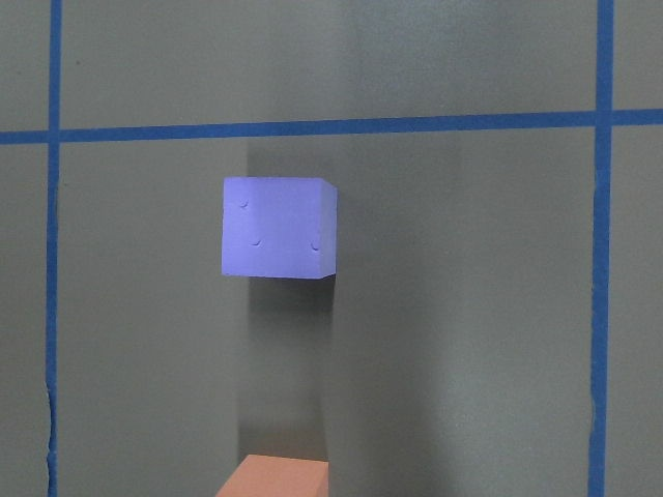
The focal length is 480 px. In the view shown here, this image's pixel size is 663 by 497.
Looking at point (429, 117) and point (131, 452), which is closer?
point (429, 117)

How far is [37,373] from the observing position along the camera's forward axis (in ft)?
1.25

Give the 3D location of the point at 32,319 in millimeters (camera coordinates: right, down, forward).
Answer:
(-240, 58, 383)

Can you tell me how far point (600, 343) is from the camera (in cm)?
30.9

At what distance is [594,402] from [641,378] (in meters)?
0.03

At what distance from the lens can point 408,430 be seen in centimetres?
33.1

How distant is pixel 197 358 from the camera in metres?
0.36

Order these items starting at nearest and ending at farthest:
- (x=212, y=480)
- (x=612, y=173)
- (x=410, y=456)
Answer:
(x=612, y=173)
(x=410, y=456)
(x=212, y=480)

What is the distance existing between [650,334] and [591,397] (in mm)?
54

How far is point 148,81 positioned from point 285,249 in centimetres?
18.8

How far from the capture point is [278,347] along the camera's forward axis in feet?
1.14

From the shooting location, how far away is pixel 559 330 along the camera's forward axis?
31.3 centimetres

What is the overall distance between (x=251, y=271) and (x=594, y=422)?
0.793ft

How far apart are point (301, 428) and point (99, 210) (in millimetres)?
226

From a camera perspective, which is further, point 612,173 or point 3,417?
point 3,417

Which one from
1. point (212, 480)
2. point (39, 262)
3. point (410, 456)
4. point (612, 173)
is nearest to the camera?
point (612, 173)

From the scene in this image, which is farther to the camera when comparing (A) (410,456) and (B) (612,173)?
(A) (410,456)

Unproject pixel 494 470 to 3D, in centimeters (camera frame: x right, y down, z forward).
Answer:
(11.0, 15.1, 32.1)

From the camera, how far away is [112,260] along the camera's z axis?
1.213 ft

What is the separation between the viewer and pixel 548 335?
0.32 meters

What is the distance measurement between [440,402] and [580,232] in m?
0.15

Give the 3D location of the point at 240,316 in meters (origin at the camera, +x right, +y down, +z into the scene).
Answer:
(-0.067, 0.051, 0.352)

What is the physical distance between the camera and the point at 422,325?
0.33 metres
